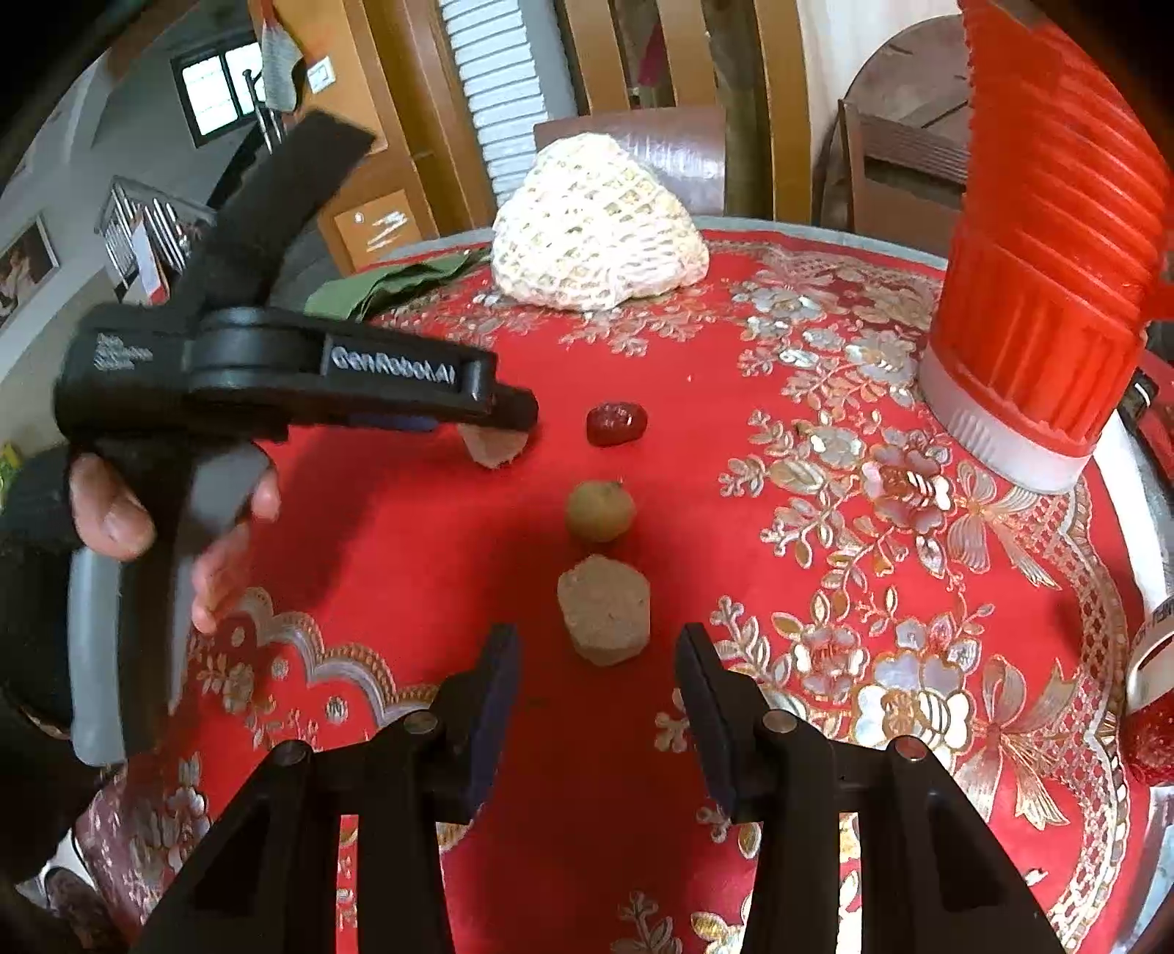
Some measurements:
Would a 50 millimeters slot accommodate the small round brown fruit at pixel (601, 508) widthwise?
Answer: Yes.
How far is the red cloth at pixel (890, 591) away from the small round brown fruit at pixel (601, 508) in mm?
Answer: 115 millimeters.
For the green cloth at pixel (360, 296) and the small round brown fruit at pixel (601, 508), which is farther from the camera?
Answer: The green cloth.
